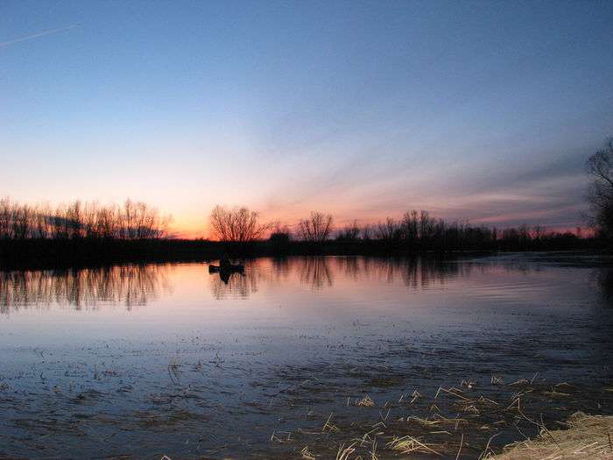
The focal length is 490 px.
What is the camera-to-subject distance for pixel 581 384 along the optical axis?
9078 millimetres

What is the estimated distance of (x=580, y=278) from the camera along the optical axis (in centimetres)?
3488

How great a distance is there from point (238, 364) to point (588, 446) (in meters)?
7.56

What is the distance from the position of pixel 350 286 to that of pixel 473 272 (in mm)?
17952

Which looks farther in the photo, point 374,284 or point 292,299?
point 374,284

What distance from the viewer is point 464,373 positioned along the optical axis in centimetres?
1005

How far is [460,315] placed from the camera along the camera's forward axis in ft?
60.4

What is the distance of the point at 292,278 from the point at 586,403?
34.1m

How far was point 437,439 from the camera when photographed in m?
6.45

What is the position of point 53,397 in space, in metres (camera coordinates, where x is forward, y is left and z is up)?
(8.64, 4.45, -2.94)

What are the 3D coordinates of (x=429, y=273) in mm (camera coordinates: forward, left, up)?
(43219, -10835, -3856)

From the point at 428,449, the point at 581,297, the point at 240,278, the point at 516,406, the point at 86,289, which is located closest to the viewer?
the point at 428,449

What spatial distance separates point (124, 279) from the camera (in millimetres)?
40688

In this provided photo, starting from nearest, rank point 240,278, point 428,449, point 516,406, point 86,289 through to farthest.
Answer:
point 428,449
point 516,406
point 86,289
point 240,278

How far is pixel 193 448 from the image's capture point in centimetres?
637

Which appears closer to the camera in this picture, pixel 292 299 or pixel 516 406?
pixel 516 406

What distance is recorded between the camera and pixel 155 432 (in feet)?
22.8

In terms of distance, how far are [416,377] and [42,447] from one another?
260 inches

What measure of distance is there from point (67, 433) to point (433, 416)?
527 centimetres

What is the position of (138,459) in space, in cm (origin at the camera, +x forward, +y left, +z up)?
(601, 205, -281)

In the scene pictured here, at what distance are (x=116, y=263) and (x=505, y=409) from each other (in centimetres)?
7225

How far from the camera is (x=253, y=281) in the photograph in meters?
37.8

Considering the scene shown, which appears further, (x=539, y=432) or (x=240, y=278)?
(x=240, y=278)
